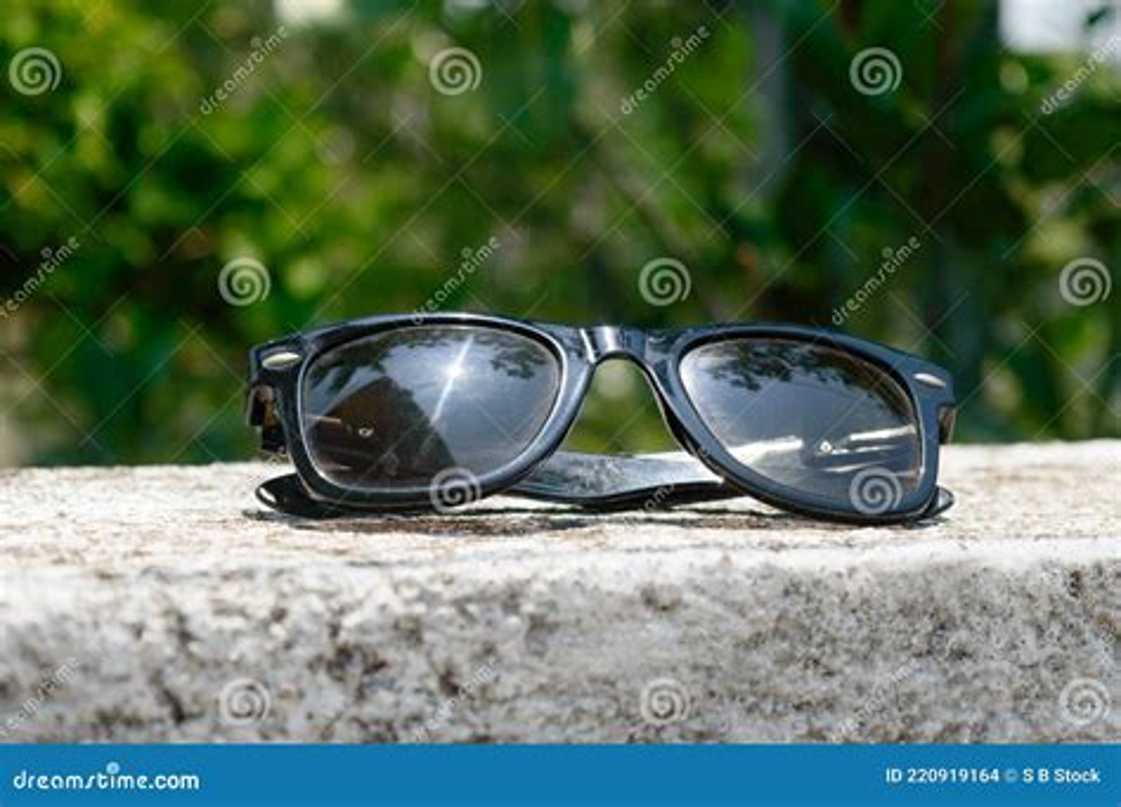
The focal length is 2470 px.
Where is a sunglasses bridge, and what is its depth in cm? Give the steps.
Position in the image: (613, 341)
Edges: (585, 341), (656, 337)
Span in the image = √((656 − 585)² + (341 − 337)²) = 71 px
Actual span ≈ 1.5 cm
Distance = focal length × actual span / span in the image = 2470 × 1.5 / 71 = 52.2 cm
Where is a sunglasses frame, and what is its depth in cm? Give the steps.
Position in the image: (571, 394)
Edges: (254, 389), (949, 417)
Span in the image = √((949 − 254)² + (417 − 389)²) = 696 px
Actual span ≈ 14.5 cm
Distance = focal length × actual span / span in the image = 2470 × 14.5 / 696 = 51.5 cm
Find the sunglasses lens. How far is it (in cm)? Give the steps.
Position in the image: (426, 405)
Edges: (303, 427), (559, 379)
Span in the image = √((559 − 303)² + (427 − 379)²) = 260 px
Actual span ≈ 5.3 cm
Distance = focal length × actual span / span in the image = 2470 × 5.3 / 260 = 50.4 cm
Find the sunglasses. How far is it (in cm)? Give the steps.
Position in the image: (533, 398)
Edges: (249, 408), (949, 427)
Span in the image = √((949 − 249)² + (427 − 408)²) = 700 px
Actual span ≈ 14.6 cm
Distance = focal length × actual span / span in the image = 2470 × 14.6 / 700 = 51.5 cm
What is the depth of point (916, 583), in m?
0.45
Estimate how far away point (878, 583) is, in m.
0.45
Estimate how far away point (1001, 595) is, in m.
0.45
